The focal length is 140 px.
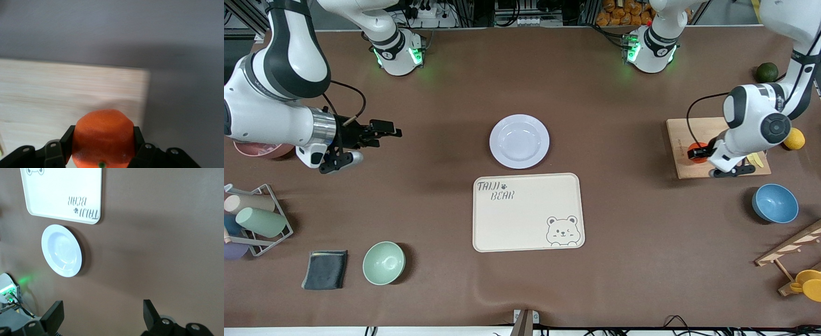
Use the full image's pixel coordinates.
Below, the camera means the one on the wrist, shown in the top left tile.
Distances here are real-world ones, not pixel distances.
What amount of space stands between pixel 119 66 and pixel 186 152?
0.19 meters

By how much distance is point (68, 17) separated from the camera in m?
0.17

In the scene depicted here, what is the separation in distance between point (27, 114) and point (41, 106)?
0.03m

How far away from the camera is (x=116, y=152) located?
123 millimetres

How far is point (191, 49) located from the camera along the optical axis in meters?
0.17

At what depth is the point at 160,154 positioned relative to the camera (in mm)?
109

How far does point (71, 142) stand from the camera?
0.14 m

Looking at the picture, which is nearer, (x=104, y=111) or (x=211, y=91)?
(x=104, y=111)

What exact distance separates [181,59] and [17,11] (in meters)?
0.23

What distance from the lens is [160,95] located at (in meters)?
0.20

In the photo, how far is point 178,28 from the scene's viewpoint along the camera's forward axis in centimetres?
16.8

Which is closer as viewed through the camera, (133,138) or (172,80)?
(133,138)

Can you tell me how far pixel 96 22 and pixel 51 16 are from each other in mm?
61

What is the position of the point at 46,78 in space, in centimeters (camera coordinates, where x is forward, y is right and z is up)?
(19.5, -9.7, 1.0)

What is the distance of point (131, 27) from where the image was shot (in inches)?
6.79

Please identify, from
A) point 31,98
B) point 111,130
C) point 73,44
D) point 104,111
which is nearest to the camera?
point 111,130

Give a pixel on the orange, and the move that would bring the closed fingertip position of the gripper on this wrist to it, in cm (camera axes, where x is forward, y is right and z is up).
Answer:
(104, 138), offset (-3.9, 0.2, 1.3)

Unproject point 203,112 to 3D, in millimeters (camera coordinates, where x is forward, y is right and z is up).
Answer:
(202, 135, -41)
